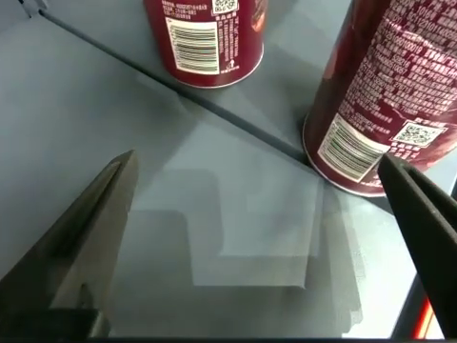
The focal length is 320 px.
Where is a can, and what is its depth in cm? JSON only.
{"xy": [207, 30], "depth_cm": 14.9}
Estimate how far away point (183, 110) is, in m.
0.19
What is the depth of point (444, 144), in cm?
11.5
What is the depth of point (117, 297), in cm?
14.3
